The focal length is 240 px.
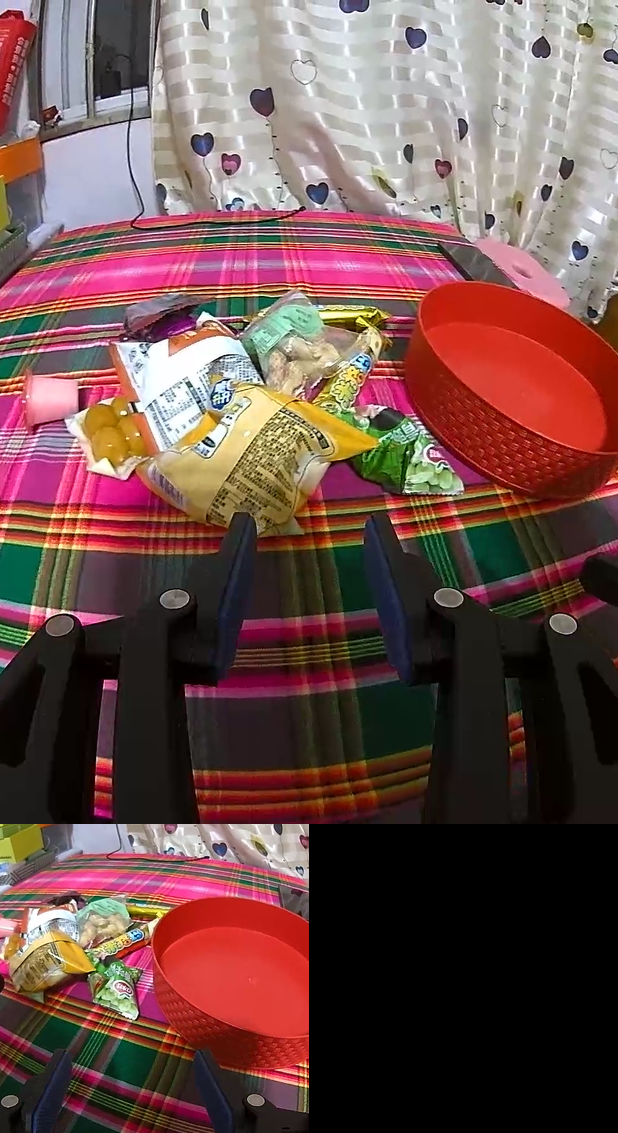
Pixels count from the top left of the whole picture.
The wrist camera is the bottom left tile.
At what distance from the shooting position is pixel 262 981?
250mm

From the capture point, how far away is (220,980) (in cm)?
25.1

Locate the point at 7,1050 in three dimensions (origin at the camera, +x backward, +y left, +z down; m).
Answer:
(-0.196, 0.143, 0.070)

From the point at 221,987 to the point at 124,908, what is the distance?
0.164 meters

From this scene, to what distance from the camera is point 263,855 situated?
0.595 metres

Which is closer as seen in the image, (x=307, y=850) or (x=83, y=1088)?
(x=83, y=1088)

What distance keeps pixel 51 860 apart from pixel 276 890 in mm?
730

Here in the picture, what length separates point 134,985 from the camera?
23.7 cm

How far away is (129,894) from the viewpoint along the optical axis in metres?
0.440

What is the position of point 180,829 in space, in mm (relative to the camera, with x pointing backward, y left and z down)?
(-699, -99, -502)

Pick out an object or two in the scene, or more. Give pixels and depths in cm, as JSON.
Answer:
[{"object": "red basket", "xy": [280, 1049], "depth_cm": 15.2}, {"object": "green pea packet", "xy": [118, 994], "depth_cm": 22.1}]

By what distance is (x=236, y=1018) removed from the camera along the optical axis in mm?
215

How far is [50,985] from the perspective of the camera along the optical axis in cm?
23.4

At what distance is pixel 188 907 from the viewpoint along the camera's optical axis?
0.286 m

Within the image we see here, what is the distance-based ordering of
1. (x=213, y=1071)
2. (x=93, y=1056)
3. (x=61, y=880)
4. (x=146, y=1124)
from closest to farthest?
(x=213, y=1071)
(x=146, y=1124)
(x=93, y=1056)
(x=61, y=880)

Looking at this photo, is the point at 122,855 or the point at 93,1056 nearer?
the point at 93,1056

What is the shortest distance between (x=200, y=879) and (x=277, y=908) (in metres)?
0.261

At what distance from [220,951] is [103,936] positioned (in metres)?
0.144
